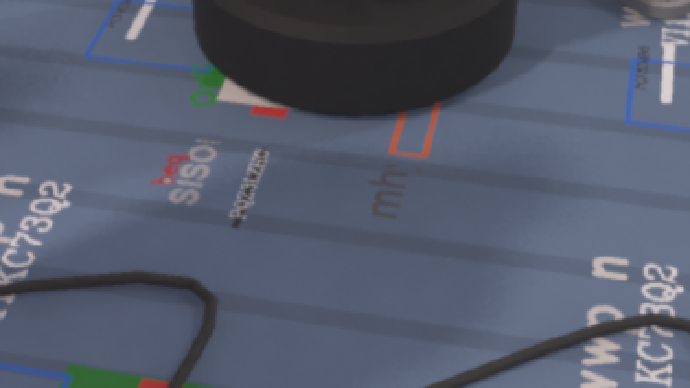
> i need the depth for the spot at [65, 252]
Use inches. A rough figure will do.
18
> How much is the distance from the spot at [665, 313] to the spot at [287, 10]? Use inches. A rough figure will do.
6
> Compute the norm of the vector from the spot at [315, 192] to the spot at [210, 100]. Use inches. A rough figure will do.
2
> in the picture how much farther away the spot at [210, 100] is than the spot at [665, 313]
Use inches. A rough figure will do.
3
